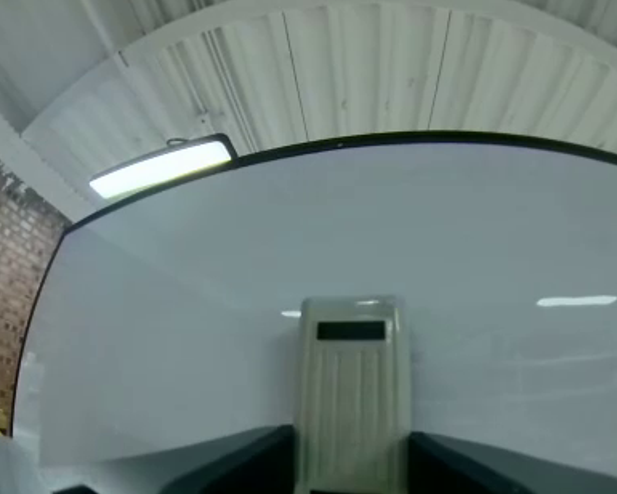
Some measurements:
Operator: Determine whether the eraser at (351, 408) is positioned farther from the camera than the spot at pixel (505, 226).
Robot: Nope
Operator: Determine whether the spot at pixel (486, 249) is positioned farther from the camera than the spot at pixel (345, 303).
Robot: Yep
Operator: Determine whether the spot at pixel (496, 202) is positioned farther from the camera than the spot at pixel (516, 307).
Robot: Yep
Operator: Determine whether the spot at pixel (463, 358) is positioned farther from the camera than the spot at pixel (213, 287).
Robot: Nope
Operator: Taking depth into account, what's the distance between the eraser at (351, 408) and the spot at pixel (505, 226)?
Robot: About 6.7 inches
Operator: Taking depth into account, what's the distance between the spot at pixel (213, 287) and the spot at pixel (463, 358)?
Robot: About 7.8 inches
